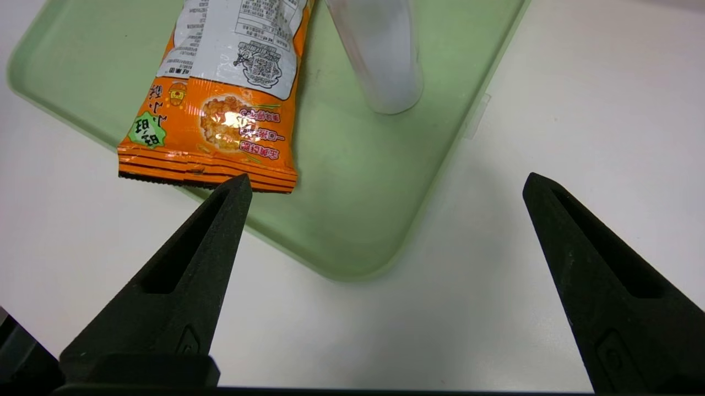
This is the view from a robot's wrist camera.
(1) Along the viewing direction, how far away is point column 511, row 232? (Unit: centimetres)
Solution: 19.4 centimetres.
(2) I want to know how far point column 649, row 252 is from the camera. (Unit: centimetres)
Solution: 17.7 centimetres.
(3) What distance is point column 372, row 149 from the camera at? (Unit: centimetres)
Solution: 22.2 centimetres.
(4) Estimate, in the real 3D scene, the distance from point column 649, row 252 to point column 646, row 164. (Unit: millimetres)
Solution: 47 millimetres.
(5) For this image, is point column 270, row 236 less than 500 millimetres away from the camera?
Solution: Yes.
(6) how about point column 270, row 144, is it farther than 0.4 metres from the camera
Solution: No.
